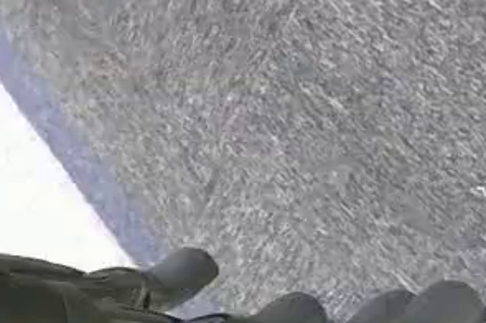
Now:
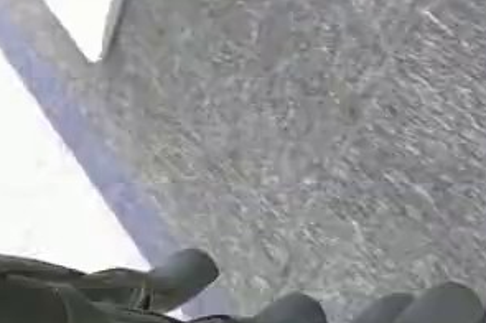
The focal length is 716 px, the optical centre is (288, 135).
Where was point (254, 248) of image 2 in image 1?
[180, 166]
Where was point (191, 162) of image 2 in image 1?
[118, 84]
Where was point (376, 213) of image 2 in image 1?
[294, 126]
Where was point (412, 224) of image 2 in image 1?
[328, 136]
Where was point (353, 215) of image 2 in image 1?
[272, 129]
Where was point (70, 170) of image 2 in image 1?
out of view
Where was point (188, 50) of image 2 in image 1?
out of view
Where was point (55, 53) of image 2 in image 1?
out of view
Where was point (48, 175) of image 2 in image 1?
out of view
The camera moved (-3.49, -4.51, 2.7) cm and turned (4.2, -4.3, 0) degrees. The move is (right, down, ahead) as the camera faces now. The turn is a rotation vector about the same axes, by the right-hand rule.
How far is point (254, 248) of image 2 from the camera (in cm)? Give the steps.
Same point in image 1: (180, 166)
Lens distortion: small
Without the rotation = (180, 166) rotated by (-4.2, 4.3, 0) degrees = (234, 218)
Shift in y = 218 - 248 = -30 px
Pixels from centre = 218 - 135 = 83 px
Depth = (focal length × move down - pixels from centre × move ahead) / shift = (716 × (-4.51) - 83 × 2.7) / (-30) = (-3229.16 - 224.1) / (-30) = -3453.26 / (-30) = 115.1 cm
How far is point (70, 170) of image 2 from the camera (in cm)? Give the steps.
Same point in image 1: out of view, so can't triangulate
Depth ≈ 156.1 cm
